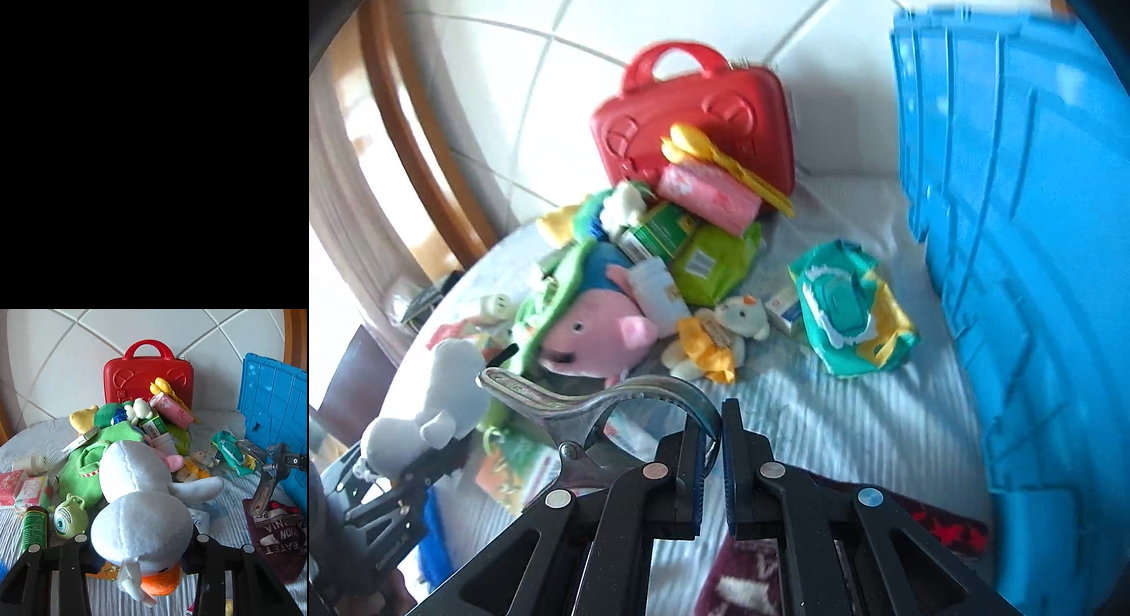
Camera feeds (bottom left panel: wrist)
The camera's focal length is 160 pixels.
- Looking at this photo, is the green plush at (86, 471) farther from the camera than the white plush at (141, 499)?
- Yep
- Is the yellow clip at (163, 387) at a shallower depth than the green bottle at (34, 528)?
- Nope
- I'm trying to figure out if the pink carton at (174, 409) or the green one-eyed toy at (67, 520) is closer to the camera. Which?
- The green one-eyed toy
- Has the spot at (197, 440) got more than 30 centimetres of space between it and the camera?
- Yep
